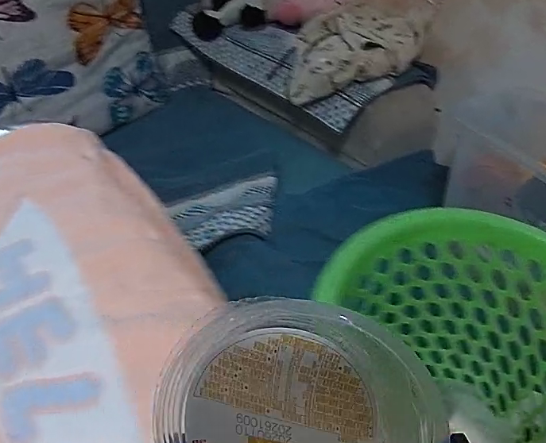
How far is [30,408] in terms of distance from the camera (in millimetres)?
212

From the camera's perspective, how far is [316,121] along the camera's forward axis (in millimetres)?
992

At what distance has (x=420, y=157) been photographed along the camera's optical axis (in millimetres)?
1029

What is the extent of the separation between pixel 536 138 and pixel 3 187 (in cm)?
84.5

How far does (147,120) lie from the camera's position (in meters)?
1.142

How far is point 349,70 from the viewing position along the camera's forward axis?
2.911ft

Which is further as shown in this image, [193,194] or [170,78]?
[170,78]

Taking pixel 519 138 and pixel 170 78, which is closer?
pixel 519 138

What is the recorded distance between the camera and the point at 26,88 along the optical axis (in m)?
0.934

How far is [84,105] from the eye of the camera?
1032mm

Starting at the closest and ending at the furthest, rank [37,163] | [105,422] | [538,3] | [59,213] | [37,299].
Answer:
[105,422] → [37,299] → [59,213] → [37,163] → [538,3]

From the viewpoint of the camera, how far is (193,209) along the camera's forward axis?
2.757ft

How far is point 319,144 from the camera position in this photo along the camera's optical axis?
1044 mm

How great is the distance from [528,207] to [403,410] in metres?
0.577

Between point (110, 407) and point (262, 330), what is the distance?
139 millimetres

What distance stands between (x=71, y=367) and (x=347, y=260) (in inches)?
6.59

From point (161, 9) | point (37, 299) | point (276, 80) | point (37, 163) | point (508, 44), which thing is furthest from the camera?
point (161, 9)

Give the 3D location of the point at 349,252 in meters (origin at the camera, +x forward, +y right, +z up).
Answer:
(0.293, 0.046, -0.019)

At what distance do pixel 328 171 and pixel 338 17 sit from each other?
34.6cm

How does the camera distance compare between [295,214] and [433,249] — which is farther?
[295,214]

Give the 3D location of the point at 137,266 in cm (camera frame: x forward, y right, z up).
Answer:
(29.4, -8.4, -2.6)

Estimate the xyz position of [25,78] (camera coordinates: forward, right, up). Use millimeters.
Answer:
(927, -527, 328)

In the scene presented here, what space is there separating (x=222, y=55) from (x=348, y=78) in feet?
1.343
